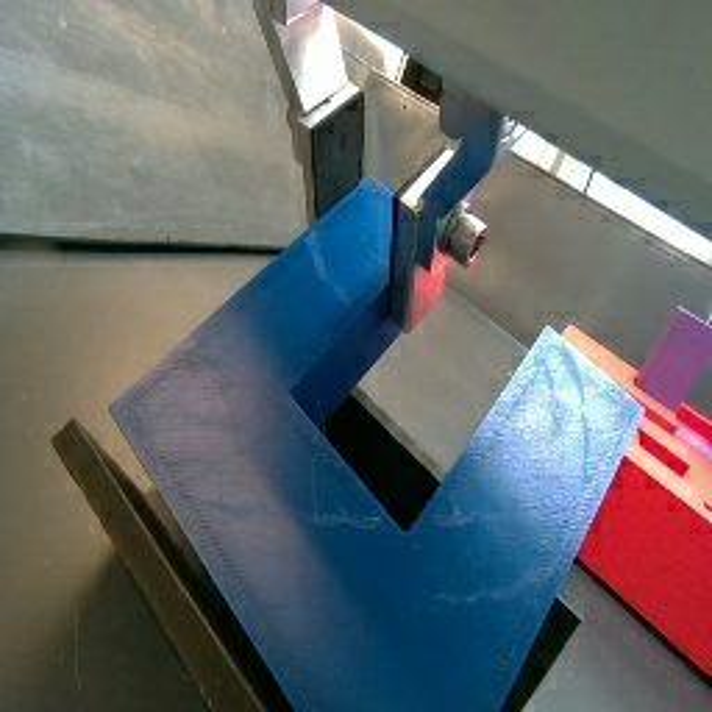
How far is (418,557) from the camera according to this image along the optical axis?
0.137m

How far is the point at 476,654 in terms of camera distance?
125 mm

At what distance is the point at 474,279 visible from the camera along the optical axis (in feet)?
1.791

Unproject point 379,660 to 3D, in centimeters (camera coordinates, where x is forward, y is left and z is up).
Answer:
(12.4, -0.9, -6.6)

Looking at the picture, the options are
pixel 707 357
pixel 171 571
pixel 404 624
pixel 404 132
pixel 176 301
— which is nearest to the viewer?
pixel 171 571

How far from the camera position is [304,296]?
184 millimetres

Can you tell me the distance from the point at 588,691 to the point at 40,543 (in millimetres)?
202

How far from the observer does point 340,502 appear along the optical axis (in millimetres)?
145

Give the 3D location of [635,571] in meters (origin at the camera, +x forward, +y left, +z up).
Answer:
(0.220, -0.147, -0.083)

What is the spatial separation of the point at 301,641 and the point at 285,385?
0.221 feet

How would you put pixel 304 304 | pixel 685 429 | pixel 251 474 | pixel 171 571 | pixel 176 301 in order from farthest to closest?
pixel 685 429, pixel 176 301, pixel 304 304, pixel 251 474, pixel 171 571

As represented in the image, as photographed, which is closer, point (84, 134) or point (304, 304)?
point (304, 304)

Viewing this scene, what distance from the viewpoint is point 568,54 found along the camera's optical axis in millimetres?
86

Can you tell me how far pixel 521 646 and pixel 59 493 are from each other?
14.7 cm

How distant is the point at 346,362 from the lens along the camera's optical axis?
0.189 meters

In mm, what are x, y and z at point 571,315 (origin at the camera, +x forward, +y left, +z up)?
(497, -257, 34)

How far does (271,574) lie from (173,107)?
0.277 metres

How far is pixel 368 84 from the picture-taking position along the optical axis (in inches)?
22.72

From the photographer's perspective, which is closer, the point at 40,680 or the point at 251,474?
the point at 40,680

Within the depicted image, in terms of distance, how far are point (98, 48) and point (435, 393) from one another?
0.921ft

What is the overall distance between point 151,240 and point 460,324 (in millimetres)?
319

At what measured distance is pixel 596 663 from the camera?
0.613ft

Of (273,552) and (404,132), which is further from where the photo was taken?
(404,132)
